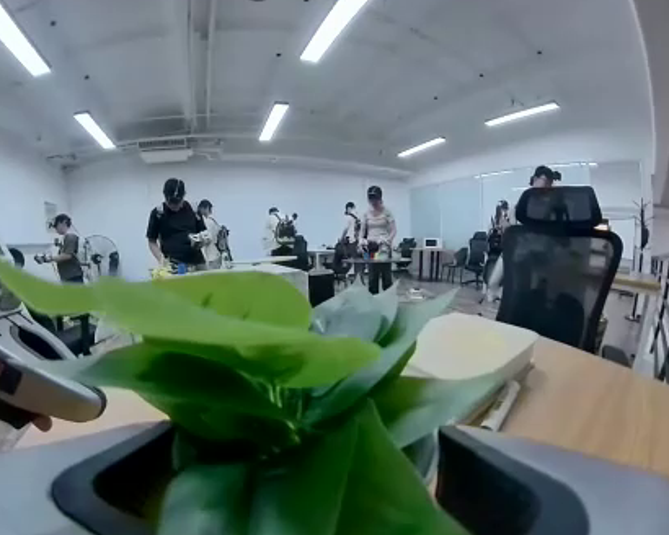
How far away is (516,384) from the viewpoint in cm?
23.9

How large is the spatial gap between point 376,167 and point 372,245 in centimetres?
374.9

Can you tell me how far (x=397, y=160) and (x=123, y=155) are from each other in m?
6.352

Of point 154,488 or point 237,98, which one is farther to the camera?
point 237,98

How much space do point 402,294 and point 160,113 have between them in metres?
5.287

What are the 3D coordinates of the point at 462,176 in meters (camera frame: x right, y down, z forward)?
(2.901, -2.099, 5.320)

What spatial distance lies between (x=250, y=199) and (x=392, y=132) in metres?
3.840

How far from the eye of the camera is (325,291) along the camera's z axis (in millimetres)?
3677

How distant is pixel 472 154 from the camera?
5091 millimetres

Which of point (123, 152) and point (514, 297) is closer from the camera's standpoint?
point (514, 297)

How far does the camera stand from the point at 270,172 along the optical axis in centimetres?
536.4

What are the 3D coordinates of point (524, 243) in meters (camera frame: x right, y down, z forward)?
(0.834, -0.128, 0.969)

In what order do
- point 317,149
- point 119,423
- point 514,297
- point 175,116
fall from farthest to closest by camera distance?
1. point 317,149
2. point 175,116
3. point 514,297
4. point 119,423

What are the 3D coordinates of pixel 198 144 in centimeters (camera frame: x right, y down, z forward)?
(-257.5, -251.7, 424.0)

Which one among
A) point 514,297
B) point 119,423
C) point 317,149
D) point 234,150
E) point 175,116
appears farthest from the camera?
point 317,149

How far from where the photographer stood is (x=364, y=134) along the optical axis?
590.9 cm

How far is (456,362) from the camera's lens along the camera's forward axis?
23.8 centimetres

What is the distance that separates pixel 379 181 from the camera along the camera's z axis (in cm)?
655.3

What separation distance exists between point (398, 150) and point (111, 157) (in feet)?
21.859

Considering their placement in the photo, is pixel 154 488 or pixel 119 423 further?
pixel 119 423

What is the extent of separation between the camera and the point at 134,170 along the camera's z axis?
404.9 cm

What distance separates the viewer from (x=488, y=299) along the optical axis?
368.4 cm

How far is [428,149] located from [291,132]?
3.318 m
